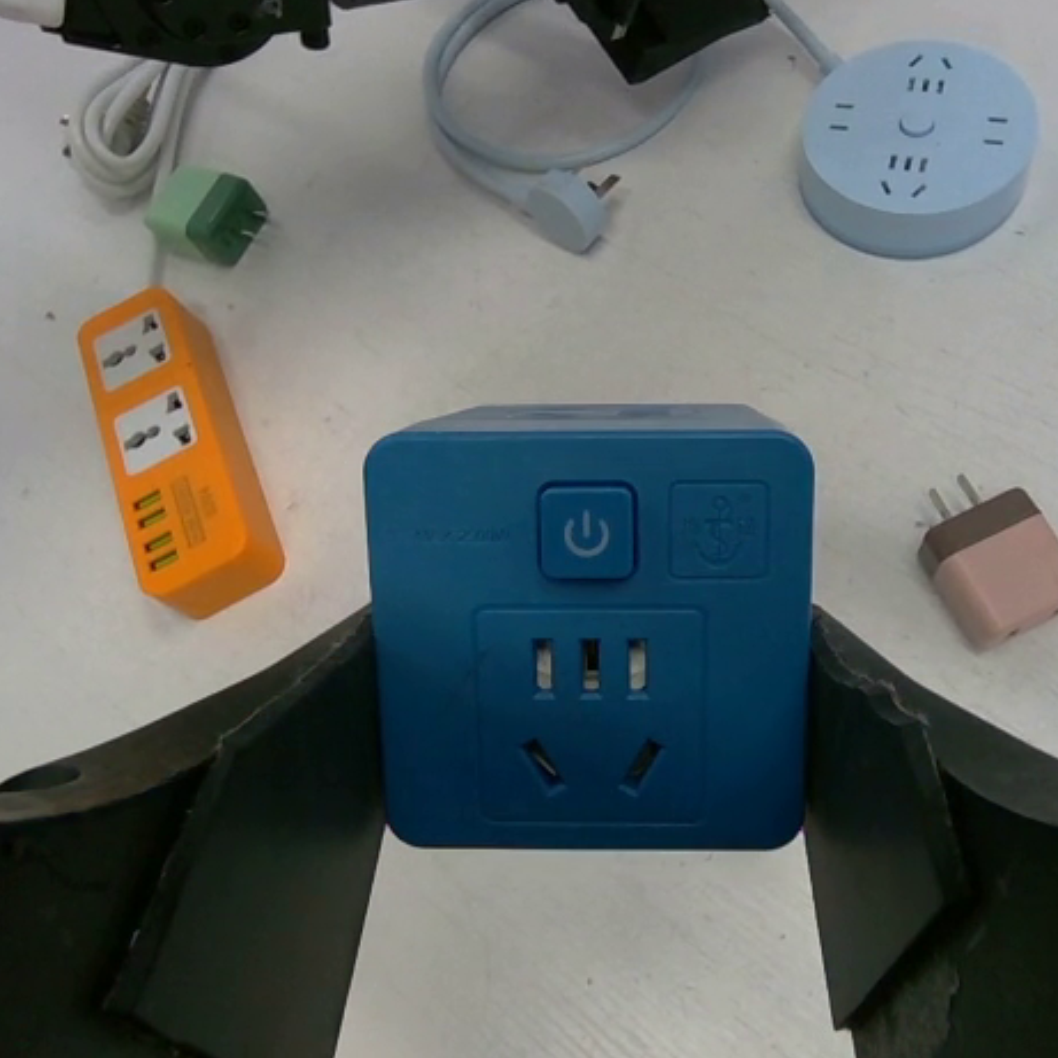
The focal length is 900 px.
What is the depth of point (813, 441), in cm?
37.2
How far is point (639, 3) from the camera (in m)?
0.402
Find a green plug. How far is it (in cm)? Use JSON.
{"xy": [212, 216], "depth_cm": 44.5}
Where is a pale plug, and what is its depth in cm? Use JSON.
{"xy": [570, 207], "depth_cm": 40.1}
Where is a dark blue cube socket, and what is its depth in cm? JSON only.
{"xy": [588, 625], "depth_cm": 11.8}
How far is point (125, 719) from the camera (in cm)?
37.5
